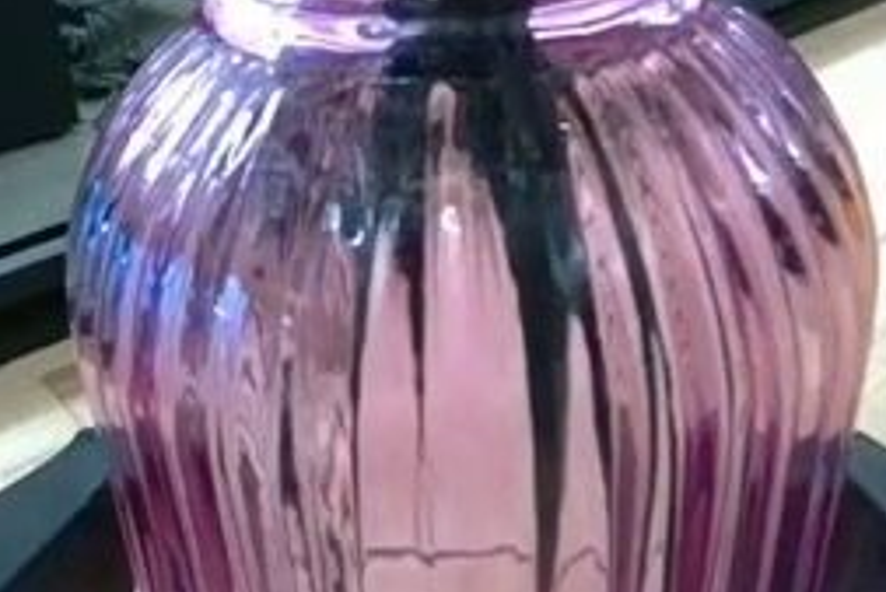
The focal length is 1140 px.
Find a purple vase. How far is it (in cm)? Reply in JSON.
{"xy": [478, 250], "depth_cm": 7.3}
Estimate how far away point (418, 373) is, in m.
0.074
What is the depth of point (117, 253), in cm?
8.5
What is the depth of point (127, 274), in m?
0.084
